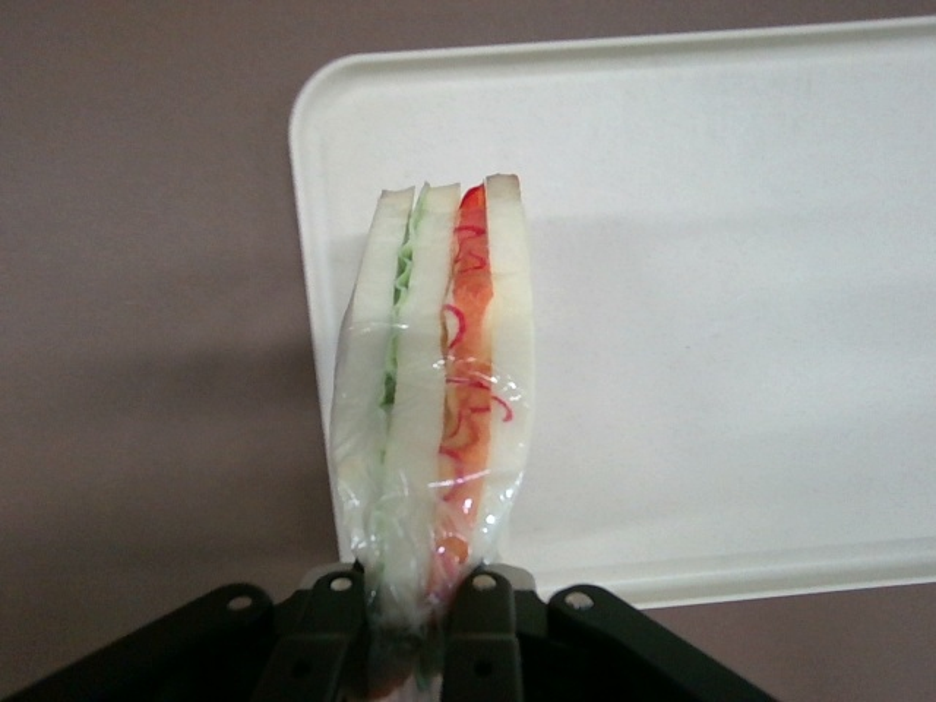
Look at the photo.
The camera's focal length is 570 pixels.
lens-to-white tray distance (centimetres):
26.7
